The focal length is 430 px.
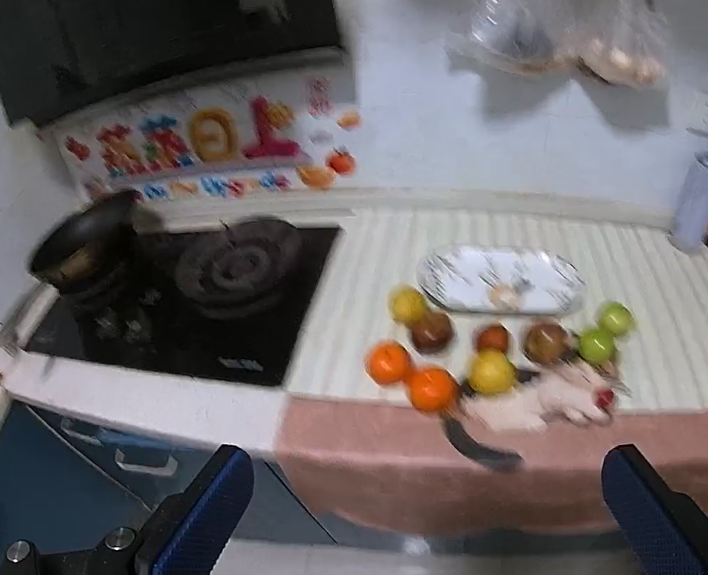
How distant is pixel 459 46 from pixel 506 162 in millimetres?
262

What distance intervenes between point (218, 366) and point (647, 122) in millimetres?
895

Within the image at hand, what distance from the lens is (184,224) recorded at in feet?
3.260

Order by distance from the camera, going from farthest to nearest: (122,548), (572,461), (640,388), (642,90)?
(642,90) → (640,388) → (572,461) → (122,548)

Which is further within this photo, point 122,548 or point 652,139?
point 652,139

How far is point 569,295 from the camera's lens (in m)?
0.640

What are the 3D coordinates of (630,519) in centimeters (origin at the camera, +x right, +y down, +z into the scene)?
(6.4, 5.6, 7.4)

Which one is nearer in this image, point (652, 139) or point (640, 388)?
point (640, 388)

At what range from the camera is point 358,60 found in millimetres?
701

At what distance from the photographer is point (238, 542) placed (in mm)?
1124

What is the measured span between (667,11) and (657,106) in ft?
0.656

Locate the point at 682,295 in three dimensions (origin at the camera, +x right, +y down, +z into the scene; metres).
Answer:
(0.606, 0.003, 0.620)

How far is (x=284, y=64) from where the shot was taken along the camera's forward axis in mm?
646

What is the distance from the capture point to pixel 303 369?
62.4cm

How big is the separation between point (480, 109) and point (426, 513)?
70.3 centimetres

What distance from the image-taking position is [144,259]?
908 mm

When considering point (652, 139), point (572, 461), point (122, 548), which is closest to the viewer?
point (122, 548)

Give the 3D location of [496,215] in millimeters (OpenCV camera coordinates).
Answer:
(296, -157, 854)

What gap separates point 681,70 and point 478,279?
22.79 inches

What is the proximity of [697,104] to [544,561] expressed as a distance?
1.228 m

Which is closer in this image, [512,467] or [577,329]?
[512,467]

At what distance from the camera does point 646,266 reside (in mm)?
688

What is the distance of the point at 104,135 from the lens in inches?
34.94
